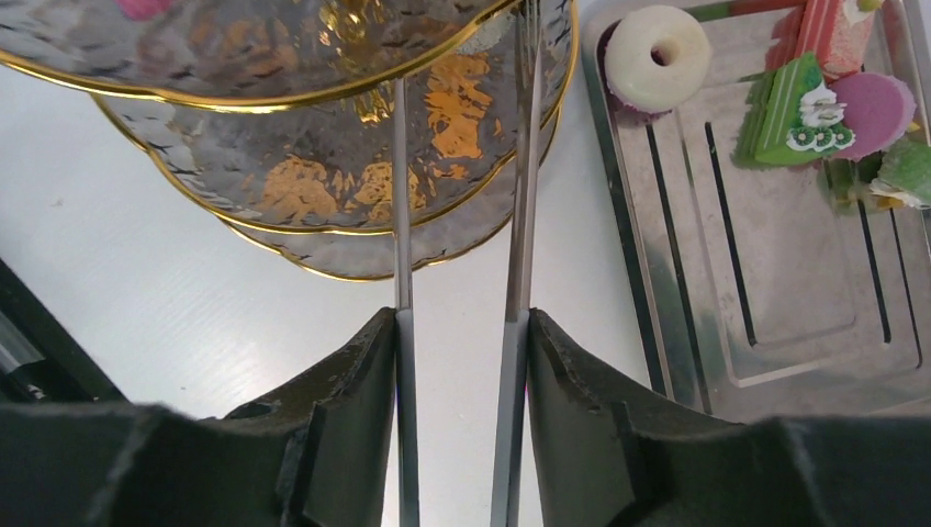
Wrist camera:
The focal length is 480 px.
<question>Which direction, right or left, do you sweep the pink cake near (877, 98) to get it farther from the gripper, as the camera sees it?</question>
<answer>Right</answer>
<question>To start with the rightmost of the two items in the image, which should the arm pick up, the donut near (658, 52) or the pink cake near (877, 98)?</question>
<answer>The pink cake</answer>
